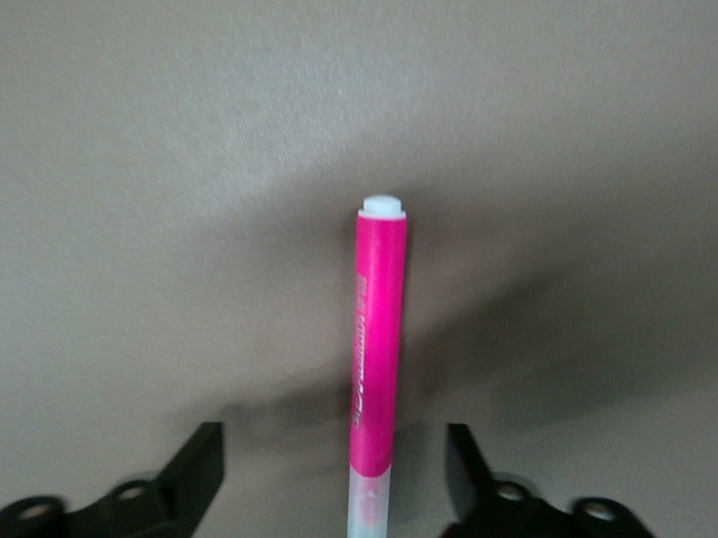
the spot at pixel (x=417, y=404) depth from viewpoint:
16.0 centimeters
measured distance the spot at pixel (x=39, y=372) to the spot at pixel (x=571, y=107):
20.8 centimeters
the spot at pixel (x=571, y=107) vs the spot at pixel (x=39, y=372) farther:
the spot at pixel (x=39, y=372)
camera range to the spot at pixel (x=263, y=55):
13.3 centimeters
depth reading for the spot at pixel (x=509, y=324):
15.2 centimeters
